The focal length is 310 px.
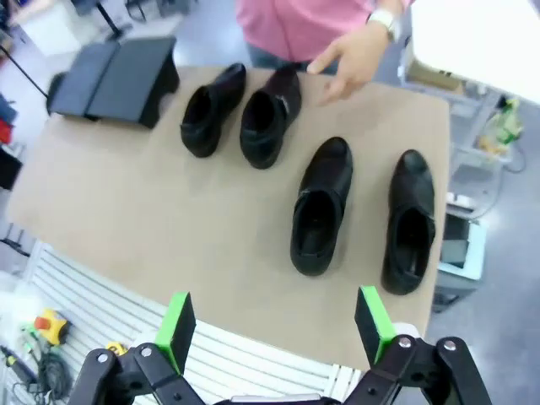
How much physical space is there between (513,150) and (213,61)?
6.946 feet

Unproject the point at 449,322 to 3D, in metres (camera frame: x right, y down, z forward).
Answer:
(0.857, 0.553, 1.227)

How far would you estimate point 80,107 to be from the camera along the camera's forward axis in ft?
2.362

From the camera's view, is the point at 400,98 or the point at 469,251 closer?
the point at 400,98

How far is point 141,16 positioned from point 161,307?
311.9 cm

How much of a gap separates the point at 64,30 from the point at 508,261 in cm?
412.5

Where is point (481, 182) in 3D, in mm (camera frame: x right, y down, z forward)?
(1192, -142, 1448)

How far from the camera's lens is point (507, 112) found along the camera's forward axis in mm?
1190

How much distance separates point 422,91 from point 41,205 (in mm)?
1934

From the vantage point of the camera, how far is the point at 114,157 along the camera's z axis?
707 mm

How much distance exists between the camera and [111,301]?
0.711 m

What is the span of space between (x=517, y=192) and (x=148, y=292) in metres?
1.890

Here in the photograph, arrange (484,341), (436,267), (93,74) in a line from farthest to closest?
(484,341)
(93,74)
(436,267)

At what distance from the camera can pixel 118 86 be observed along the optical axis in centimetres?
69.3

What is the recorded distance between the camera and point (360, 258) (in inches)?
20.33

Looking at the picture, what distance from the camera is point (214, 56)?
201.4 centimetres

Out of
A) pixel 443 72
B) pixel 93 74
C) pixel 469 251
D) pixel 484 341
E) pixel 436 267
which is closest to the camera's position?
pixel 436 267

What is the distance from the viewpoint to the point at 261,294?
52.3 cm

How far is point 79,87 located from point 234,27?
177.7 centimetres

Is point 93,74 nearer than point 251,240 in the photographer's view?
No

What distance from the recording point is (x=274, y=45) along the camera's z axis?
740mm

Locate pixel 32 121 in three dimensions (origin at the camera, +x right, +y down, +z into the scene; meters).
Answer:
(-2.402, -0.865, 2.331)
